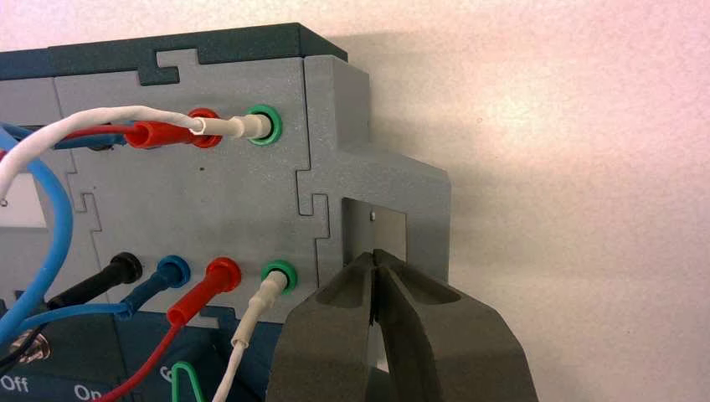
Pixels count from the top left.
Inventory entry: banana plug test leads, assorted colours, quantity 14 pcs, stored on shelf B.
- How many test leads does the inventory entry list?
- The entry lists 14 pcs of test leads.
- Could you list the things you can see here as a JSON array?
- ["grey module", "white cable", "red cable", "blue cable", "black plug", "green-ringed sockets", "dark gripper fingers", "pale surface"]
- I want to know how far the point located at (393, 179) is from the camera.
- It's about 12 cm away.
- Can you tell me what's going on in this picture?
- A gripper's dark fingers are close to the side of a grey module that has red, blue, black and white leads plugged into it, all set against a pale surface.
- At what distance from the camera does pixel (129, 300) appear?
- The depth is 12 cm.
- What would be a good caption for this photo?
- A dark gripper hovers beside a grey electrical module with colourful plug-in leads.
